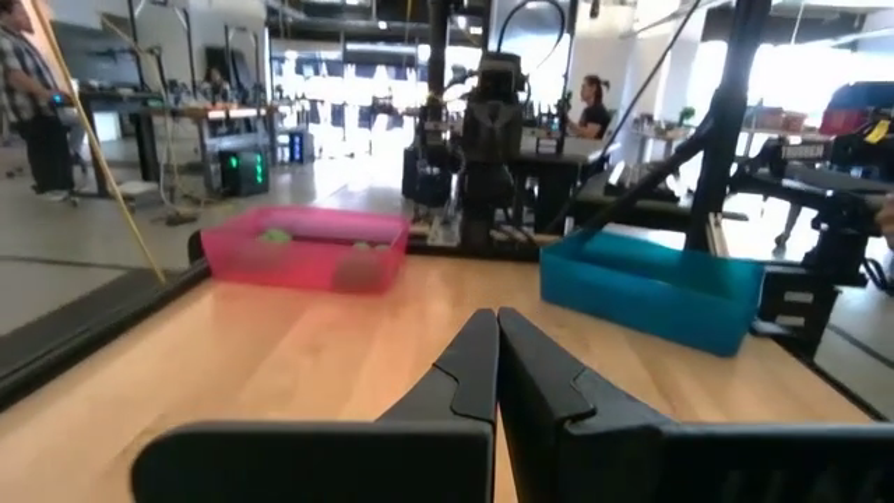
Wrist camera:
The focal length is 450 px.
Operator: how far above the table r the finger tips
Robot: I'd estimate 19.5 cm.
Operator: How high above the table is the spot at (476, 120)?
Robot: It's 22.4 cm up.
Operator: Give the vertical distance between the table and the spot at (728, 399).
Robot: Its height is 0.0 cm.
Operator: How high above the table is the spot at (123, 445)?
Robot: It's 0.0 cm up.
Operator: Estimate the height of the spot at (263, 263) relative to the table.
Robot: Its height is 3.0 cm.
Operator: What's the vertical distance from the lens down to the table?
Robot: The camera is at 24.9 cm.
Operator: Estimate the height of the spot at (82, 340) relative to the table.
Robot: Its height is 1.6 cm.
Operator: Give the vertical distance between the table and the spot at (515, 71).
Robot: It's 28.5 cm up.
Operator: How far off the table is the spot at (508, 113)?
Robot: Its height is 23.5 cm.
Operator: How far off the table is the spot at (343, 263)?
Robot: Its height is 4.0 cm.
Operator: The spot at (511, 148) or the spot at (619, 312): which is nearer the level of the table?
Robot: It's the spot at (619, 312).
